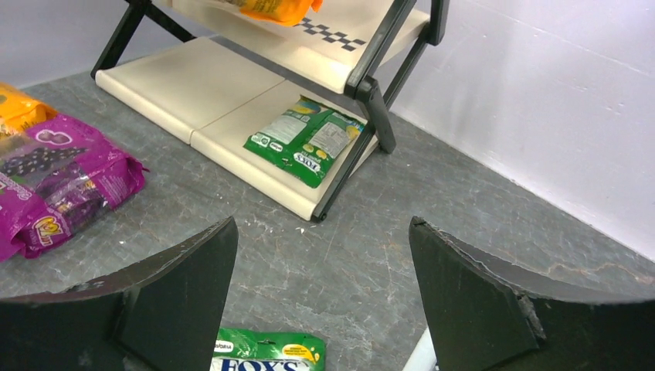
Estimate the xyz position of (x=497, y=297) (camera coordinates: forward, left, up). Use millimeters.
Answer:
(73, -38, -24)

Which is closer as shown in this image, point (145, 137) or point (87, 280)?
point (87, 280)

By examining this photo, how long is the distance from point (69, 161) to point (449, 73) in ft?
2.006

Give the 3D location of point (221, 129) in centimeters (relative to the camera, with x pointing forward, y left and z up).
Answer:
(53.1, 16.6, 9.1)

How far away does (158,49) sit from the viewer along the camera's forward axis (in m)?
0.725

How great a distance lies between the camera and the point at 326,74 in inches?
12.46

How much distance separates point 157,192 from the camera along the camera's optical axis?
457 millimetres

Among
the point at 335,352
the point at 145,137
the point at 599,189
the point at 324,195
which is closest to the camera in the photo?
the point at 335,352

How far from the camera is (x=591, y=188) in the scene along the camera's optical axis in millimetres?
575

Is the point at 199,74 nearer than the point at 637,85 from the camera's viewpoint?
No

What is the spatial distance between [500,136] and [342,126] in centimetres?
31.3

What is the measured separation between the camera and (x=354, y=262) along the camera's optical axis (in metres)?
0.441

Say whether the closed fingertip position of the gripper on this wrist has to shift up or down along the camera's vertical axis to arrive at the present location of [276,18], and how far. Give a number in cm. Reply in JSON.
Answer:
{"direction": "up", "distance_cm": 16.0}

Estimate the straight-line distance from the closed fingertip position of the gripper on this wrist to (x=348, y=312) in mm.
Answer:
278

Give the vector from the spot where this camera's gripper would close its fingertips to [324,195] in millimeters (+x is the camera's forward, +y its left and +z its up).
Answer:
(308, 1, 5)

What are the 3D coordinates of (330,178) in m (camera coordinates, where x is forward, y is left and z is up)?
(0.502, -0.008, 0.013)

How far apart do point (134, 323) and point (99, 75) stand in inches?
25.63

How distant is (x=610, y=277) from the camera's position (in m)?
0.509

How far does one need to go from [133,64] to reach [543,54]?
2.310 ft

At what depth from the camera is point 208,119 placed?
1.774 feet

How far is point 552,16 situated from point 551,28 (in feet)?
0.053

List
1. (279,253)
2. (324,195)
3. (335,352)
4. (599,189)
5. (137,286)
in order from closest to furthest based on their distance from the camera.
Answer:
(137,286) < (335,352) < (279,253) < (324,195) < (599,189)

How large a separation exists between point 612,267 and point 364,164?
42.4 cm

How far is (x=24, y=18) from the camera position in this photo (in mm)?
559

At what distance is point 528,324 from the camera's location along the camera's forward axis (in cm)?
6.2

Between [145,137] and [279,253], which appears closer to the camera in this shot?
[279,253]

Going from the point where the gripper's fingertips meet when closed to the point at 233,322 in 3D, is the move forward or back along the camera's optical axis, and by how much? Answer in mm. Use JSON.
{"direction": "forward", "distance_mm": 211}
